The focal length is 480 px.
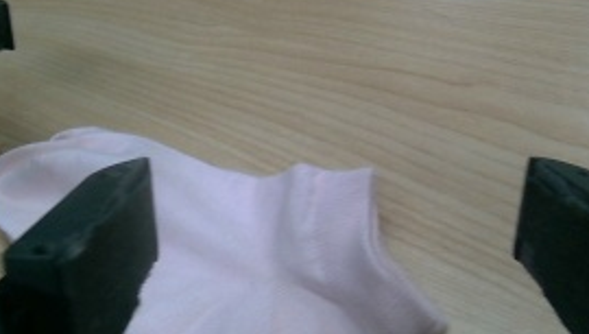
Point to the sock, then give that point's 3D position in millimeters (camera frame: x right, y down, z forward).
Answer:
(254, 269), at (-14, 35, 164)

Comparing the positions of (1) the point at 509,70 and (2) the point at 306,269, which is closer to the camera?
(2) the point at 306,269

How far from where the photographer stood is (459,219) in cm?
16.4

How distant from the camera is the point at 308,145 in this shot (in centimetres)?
20.4

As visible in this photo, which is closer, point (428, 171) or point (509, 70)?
point (428, 171)

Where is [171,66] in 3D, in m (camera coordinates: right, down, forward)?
(-0.070, -0.057, 0.270)

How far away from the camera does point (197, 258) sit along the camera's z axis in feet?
0.565

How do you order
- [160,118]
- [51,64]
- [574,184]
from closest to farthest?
1. [574,184]
2. [160,118]
3. [51,64]

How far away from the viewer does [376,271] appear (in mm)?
145

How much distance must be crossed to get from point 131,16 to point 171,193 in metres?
0.183

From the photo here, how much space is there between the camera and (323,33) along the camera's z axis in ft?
0.842

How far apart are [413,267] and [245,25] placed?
184mm

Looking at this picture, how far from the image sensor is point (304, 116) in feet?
0.711

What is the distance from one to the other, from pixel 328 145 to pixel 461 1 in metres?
0.117

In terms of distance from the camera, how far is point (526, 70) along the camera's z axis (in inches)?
8.02

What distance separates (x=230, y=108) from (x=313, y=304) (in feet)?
0.380

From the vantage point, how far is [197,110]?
23.8 centimetres

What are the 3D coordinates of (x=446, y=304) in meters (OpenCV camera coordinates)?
(0.047, 0.042, 0.146)
